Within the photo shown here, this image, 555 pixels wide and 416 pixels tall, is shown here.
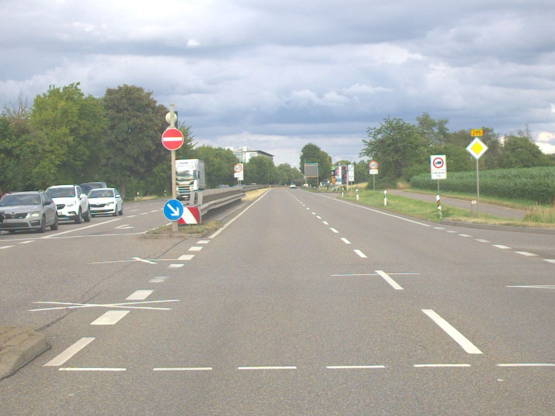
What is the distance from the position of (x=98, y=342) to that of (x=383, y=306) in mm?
4630

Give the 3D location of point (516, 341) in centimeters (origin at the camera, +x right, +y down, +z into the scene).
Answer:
(229, 128, 1244)

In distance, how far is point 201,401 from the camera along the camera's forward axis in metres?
9.05

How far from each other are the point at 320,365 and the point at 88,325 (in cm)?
389

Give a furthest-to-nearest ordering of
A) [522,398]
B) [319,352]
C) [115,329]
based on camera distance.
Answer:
[115,329]
[319,352]
[522,398]

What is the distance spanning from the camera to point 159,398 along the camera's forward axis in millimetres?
9276

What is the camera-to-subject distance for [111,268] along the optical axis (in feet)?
76.7

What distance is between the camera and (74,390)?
9580 millimetres

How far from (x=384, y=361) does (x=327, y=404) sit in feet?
7.33

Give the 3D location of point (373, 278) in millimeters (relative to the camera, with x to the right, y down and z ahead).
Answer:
(1515, 1109, 20509)

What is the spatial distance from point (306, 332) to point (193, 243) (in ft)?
58.4

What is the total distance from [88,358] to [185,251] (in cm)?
1670

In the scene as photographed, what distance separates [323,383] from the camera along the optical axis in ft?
32.2

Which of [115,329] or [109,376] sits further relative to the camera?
[115,329]

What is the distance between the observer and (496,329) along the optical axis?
13520 mm

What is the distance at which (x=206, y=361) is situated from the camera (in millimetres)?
11099

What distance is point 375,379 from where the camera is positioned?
33.1 feet

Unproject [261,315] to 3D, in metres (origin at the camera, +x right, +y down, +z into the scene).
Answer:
(-0.19, 1.23, 14.93)

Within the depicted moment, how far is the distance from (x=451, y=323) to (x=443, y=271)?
27.9 feet

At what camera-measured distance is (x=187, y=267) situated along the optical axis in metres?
23.3

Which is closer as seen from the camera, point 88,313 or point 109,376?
point 109,376

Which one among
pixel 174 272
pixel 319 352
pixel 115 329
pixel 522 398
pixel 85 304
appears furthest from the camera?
pixel 174 272

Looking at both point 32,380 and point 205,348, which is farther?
point 205,348
